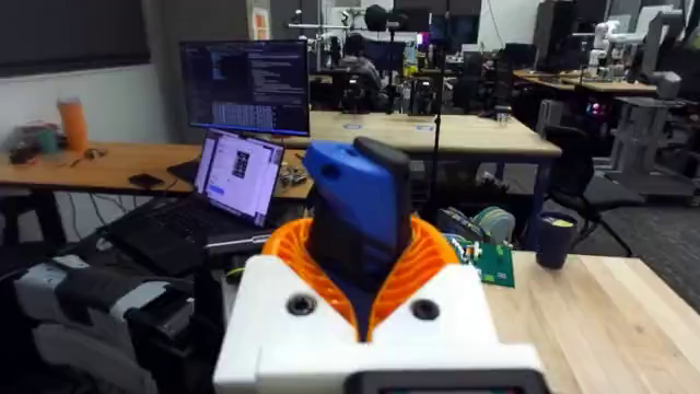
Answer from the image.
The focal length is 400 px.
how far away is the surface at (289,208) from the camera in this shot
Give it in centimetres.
Close to 117.2 cm.
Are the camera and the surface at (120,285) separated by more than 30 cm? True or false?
True.
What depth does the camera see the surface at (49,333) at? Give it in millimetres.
439 mm, roughly.
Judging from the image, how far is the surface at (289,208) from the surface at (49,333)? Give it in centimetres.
Estimated: 75.5 cm.
